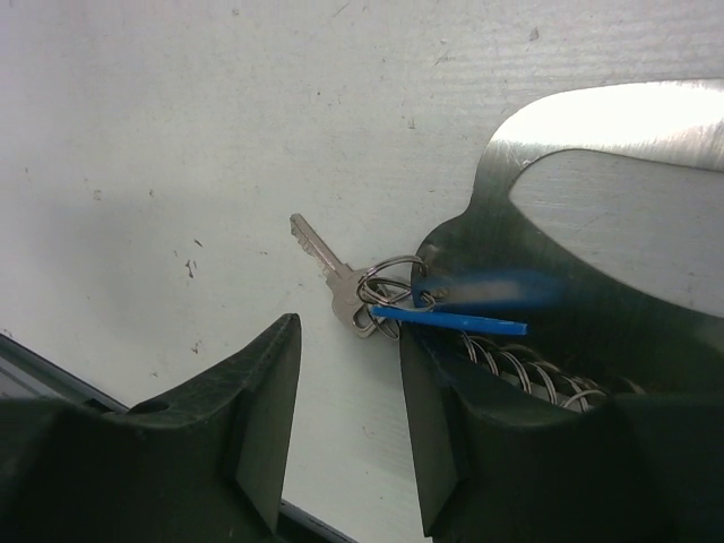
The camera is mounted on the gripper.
plain silver key position in the image:
(348, 296)
the spot at (129, 384) vs the spot at (321, 425) closest:
the spot at (321, 425)
